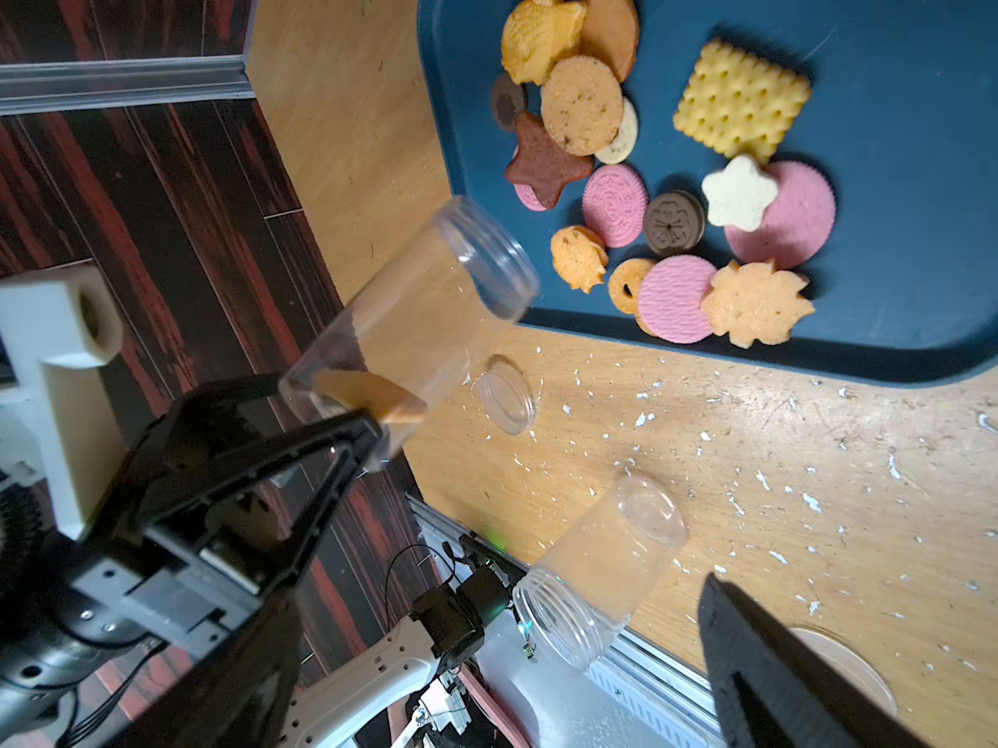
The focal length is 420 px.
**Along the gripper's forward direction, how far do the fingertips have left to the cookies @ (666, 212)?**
roughly 163 mm

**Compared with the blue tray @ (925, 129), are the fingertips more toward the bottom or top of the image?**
bottom

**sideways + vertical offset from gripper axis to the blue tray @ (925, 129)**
right by 145 mm / up by 93 mm

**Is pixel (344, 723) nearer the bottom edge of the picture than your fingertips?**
yes

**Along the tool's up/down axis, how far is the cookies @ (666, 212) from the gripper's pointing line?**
up by 60 mm

